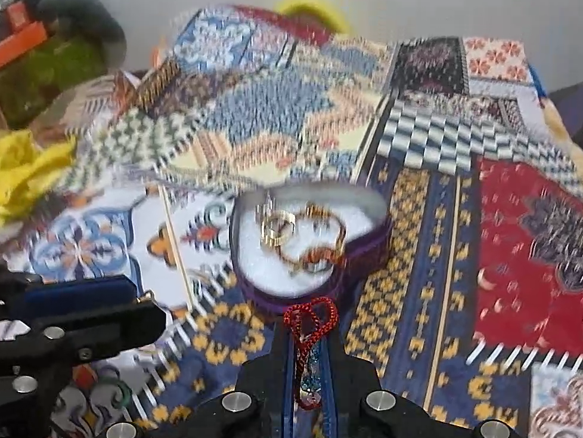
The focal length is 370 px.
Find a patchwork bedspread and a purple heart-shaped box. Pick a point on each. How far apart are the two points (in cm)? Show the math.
Patchwork bedspread: pixel (505, 306), depth ≈ 17.9 cm
Purple heart-shaped box: pixel (365, 252), depth ≈ 20.0 cm
Gap across the image ≈ 8.3 cm
Depth gap = 20.0 − 17.9 = 2.1 cm
Total distance = √(gap across the image² + depth gap²) = √(8.3² + 2.1²) = 8.6 cm
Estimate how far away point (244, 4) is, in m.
1.226
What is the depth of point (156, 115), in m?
0.497
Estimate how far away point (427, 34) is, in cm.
115.4
